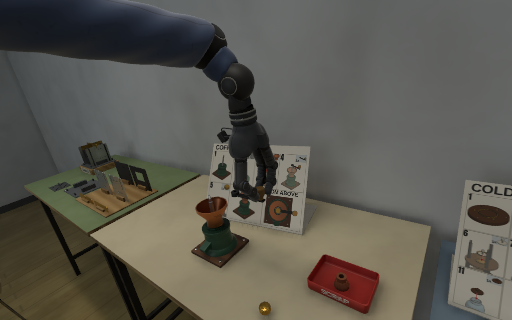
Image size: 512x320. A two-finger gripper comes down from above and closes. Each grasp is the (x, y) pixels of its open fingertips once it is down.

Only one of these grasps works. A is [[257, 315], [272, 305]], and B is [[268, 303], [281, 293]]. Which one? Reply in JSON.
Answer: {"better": "A", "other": "misses"}

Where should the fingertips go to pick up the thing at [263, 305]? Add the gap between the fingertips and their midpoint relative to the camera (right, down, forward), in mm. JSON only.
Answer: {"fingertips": [[254, 313], [275, 309]], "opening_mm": 51, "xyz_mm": [22, 362, 614]}

